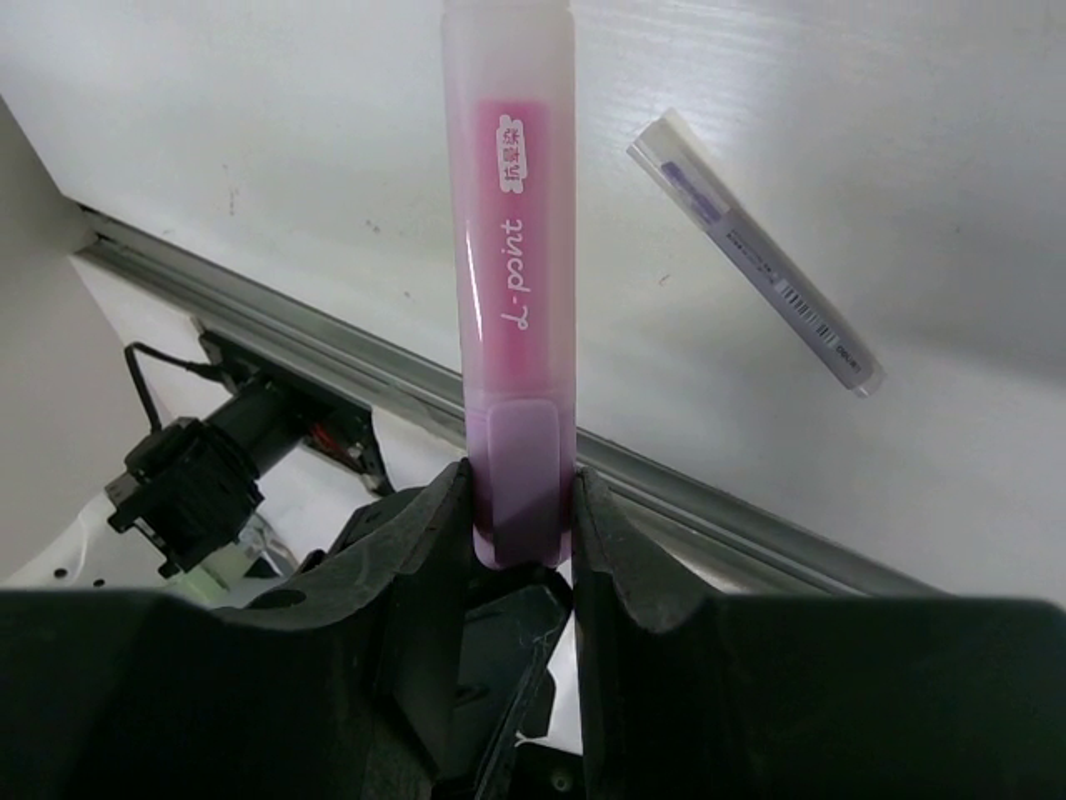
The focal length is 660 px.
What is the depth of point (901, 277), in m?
0.20
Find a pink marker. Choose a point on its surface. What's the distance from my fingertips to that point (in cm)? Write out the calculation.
Where the fingertips would meet: at (521, 479), depth ≈ 14.9 cm
Pink marker: at (508, 49), depth ≈ 10.6 cm
Forward = object depth - fingertip depth = 10.6 - 14.9 = -4.3 cm
Right of the fingertips ≈ -0.1 cm
Down from the fingertips ≈ -7.6 cm
Distance = √(forward² + right² + down²) = √((-4.3)² + (-0.1)² + (-7.6)²) = 8.7 cm
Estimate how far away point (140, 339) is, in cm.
65.9
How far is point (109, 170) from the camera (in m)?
0.47
